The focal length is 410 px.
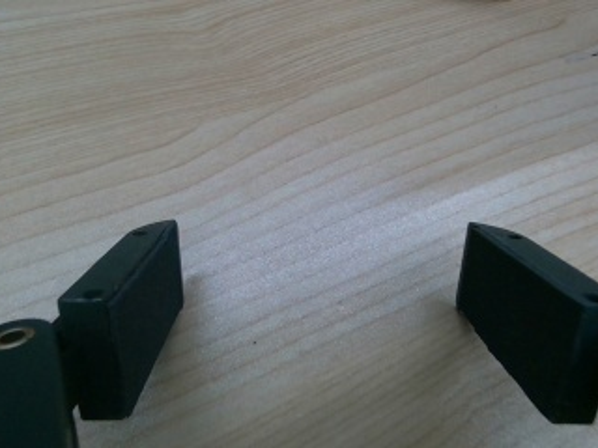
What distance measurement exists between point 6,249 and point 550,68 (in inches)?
7.68

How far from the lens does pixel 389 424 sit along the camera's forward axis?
0.10m

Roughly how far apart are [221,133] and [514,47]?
120 mm

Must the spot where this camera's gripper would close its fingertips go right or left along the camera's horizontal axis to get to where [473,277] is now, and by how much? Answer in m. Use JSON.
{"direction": "right", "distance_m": 0.033}

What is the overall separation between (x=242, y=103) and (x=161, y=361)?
88 mm

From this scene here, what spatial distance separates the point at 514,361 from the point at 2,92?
6.80 inches

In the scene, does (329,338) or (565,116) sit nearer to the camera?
(329,338)

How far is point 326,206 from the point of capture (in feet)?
0.40

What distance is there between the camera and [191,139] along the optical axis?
0.433 feet

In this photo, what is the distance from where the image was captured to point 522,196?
128 mm

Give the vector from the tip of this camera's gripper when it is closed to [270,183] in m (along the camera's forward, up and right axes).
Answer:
(0.012, 0.020, -0.014)

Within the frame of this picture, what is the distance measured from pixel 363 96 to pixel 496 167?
5.0 cm

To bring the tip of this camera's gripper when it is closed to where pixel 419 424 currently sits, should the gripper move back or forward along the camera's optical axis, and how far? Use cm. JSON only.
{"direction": "back", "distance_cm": 1.8}

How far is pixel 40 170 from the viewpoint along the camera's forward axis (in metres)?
0.12

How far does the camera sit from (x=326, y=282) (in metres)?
0.11

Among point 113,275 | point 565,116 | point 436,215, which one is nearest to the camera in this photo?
point 113,275

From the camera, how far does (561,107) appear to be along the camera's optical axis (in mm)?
147

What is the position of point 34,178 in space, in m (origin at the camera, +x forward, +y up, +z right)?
(0.121, 0.014, -0.082)

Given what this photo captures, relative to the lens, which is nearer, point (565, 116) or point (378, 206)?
point (378, 206)

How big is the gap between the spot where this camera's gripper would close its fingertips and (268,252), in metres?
0.01

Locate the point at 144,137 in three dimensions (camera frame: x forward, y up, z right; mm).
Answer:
(131, 29, -51)

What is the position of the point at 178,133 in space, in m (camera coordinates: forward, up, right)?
(0.133, 0.030, -0.040)

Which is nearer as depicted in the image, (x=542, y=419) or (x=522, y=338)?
(x=522, y=338)

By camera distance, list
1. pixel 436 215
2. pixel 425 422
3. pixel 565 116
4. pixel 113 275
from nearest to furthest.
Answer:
pixel 113 275
pixel 425 422
pixel 436 215
pixel 565 116

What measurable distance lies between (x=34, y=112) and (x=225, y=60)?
0.07 meters

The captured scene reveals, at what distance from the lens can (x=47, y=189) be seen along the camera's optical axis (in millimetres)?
120

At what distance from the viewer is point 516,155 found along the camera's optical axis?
0.445ft
